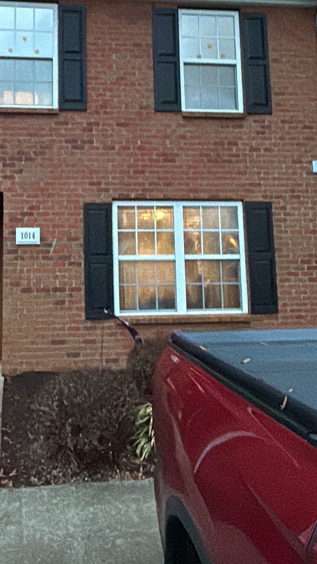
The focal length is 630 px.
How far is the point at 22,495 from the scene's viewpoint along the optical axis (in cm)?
466

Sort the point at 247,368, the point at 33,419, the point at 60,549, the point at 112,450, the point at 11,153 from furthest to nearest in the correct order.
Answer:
1. the point at 11,153
2. the point at 33,419
3. the point at 112,450
4. the point at 60,549
5. the point at 247,368

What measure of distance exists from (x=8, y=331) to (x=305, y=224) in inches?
173

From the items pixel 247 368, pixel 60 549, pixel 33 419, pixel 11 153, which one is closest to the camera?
pixel 247 368

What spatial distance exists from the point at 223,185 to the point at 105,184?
1.67 m

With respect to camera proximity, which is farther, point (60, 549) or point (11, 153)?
point (11, 153)

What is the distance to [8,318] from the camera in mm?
8213

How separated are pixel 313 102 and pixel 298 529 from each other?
8593mm

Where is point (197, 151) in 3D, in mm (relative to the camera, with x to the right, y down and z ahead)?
(549, -1842, 8830)

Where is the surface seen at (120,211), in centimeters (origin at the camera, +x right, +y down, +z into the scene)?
(-53, -99, 869)

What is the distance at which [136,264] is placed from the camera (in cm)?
876

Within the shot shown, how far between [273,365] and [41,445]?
3.34m

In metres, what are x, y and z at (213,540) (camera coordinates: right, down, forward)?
(0.14, 0.70, 1.92)

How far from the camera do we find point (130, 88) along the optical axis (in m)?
8.59

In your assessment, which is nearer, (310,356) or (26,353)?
(310,356)

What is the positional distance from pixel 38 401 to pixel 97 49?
491 centimetres

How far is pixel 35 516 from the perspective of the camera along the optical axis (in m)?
4.35

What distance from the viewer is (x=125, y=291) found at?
8.72m

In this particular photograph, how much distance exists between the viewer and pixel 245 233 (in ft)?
29.7

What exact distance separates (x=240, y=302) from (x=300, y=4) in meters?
4.45

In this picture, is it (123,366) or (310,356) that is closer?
(310,356)

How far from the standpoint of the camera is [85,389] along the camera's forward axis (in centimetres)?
559

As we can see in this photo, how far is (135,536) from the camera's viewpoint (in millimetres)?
4119
